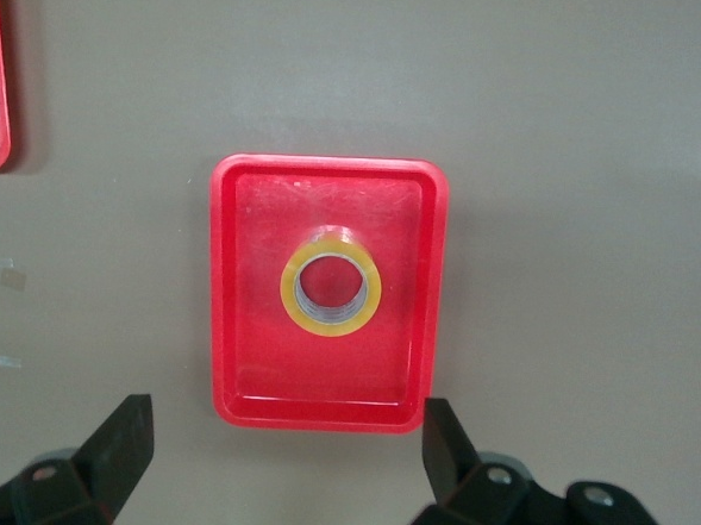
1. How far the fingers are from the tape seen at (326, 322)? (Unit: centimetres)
35.9
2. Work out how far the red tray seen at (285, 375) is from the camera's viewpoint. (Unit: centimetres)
58.6
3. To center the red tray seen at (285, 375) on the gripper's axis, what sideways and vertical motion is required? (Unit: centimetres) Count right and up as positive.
[-3.4, -15.9]
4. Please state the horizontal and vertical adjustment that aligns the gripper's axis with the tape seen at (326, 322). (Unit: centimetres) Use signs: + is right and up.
[1.8, -7.3]
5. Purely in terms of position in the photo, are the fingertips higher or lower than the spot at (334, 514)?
higher
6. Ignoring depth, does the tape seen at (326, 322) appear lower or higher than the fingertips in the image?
higher
